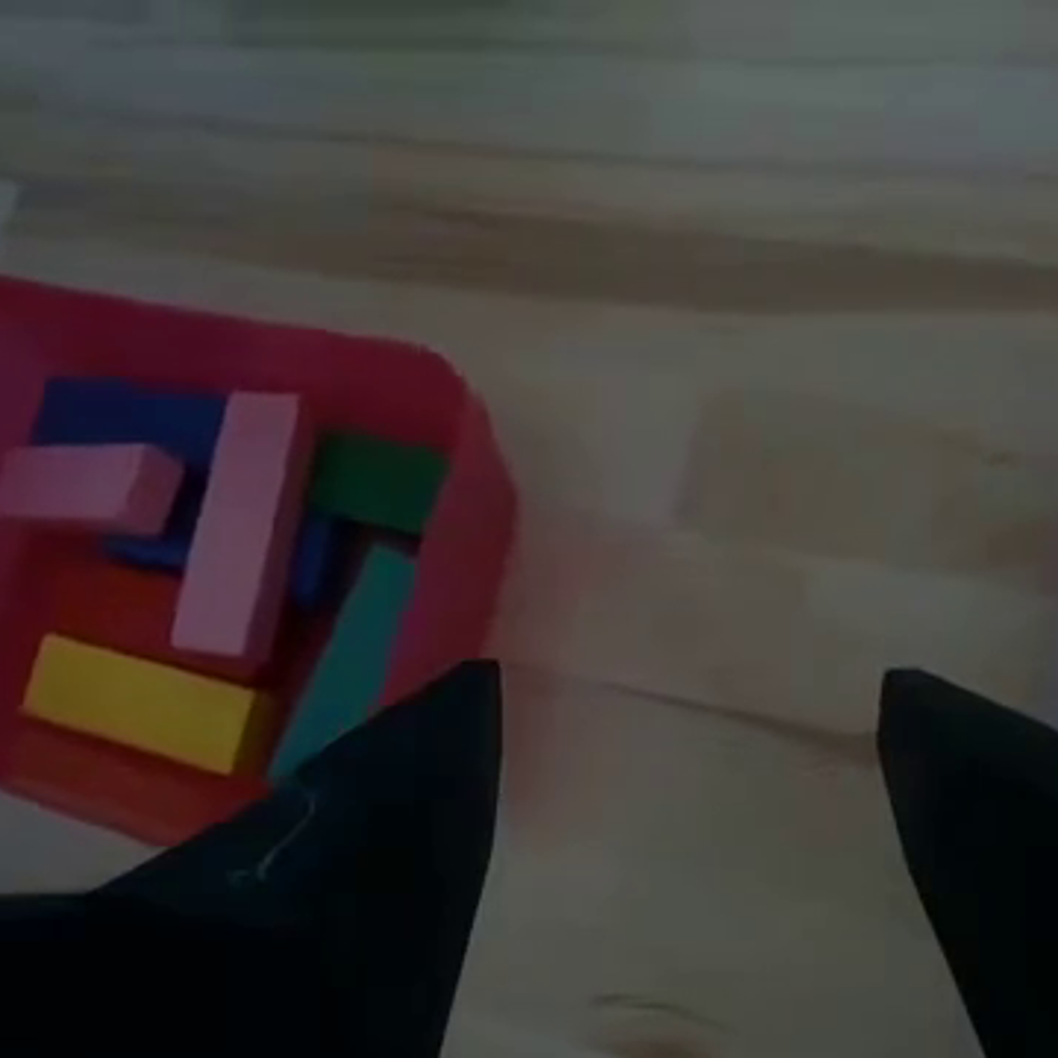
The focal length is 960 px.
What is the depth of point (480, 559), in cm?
25.6
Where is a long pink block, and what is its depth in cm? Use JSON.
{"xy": [83, 486], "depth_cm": 28.0}
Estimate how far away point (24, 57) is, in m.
0.37
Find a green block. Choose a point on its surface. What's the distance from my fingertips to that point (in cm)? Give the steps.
Where the fingertips would meet: pixel (704, 697), depth ≈ 10.9 cm
Green block: pixel (377, 480), depth ≈ 27.4 cm
Ahead = object depth - fingertip depth = 27.4 - 10.9 = 16.5 cm
Right of the fingertips ≈ -7.8 cm
Down from the fingertips ≈ -3.4 cm
Total distance = sqrt(ahead^2 + right^2 + down^2) = sqrt(16.5^2 + (-7.8)^2 + (-3.4)^2) = 18.6 cm
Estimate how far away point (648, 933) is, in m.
0.25
